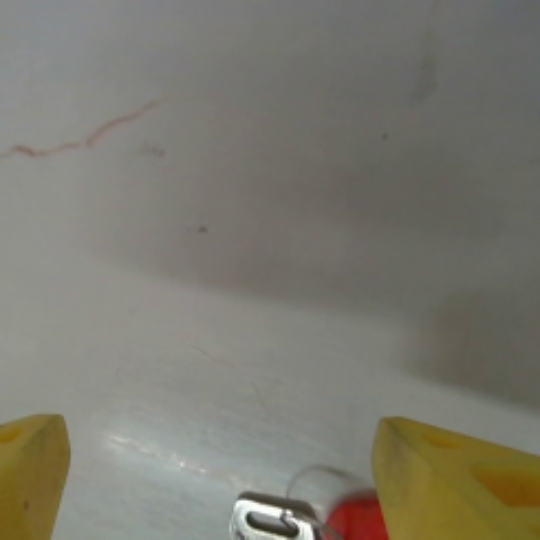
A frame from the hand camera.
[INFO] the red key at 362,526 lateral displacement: 3.6 cm to the right.
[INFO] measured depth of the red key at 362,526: 11.4 cm.
